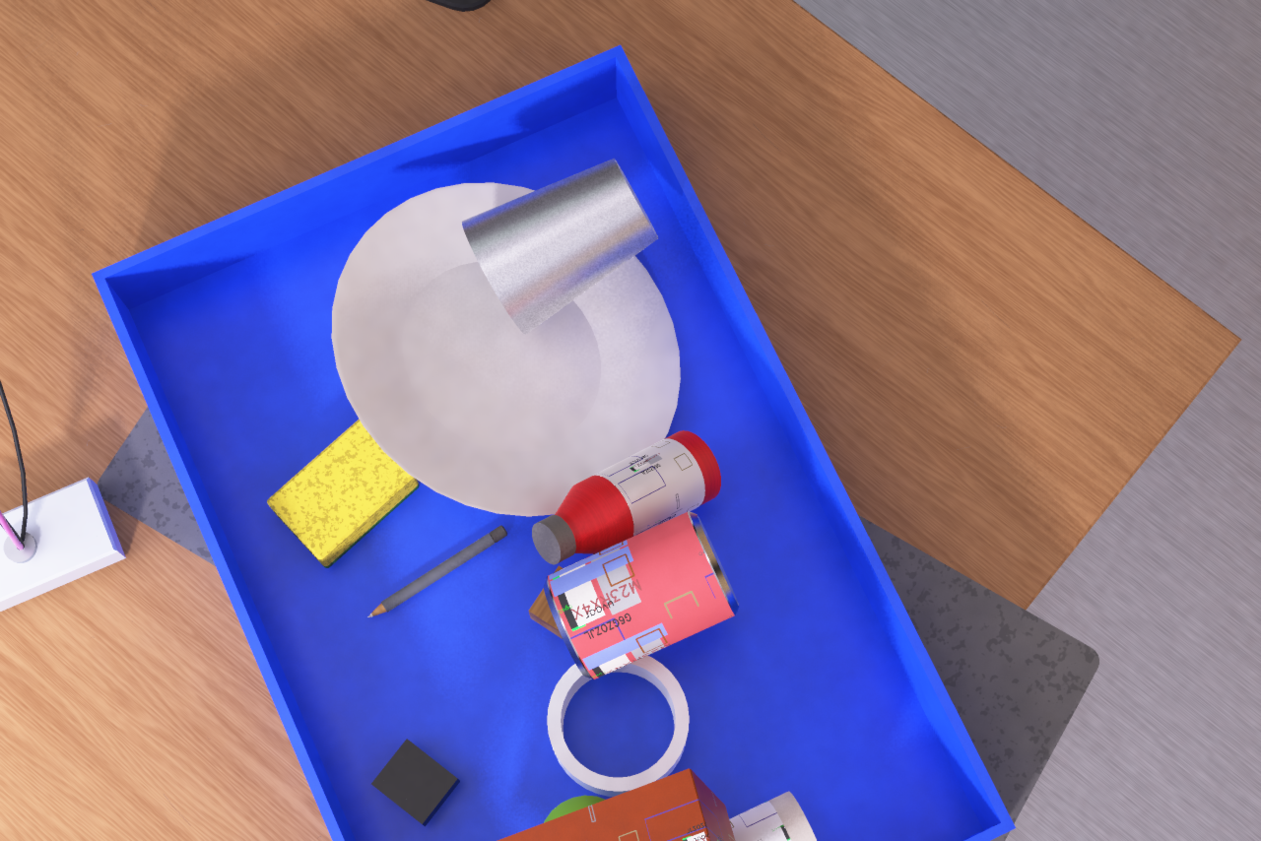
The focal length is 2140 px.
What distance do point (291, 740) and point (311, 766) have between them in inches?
0.87

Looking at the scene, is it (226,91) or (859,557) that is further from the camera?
(226,91)

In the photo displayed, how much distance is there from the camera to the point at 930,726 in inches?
57.34

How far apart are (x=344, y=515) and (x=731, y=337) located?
30.3 cm

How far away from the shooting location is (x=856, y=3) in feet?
7.692

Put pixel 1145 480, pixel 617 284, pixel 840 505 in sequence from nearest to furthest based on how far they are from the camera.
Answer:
pixel 840 505 < pixel 617 284 < pixel 1145 480

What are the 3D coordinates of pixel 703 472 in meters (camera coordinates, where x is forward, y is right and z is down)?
(1.438, 0.049, 0.035)

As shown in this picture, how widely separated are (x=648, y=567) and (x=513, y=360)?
21.1cm

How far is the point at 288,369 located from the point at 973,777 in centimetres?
55.5

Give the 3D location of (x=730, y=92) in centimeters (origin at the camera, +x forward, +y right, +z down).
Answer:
(157.7, 7.4, -24.3)

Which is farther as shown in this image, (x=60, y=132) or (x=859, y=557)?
(x=60, y=132)

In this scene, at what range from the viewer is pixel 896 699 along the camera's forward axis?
4.794 feet

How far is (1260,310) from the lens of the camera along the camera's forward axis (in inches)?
88.80

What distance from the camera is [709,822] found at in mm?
1289

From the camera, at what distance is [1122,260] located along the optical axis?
1.543 meters

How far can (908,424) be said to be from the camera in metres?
1.513

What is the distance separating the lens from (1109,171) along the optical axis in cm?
229.5

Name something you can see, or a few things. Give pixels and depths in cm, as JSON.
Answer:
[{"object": "bottle", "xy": [630, 497], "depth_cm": 140.4}, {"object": "cup", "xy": [559, 241], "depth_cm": 142.5}]
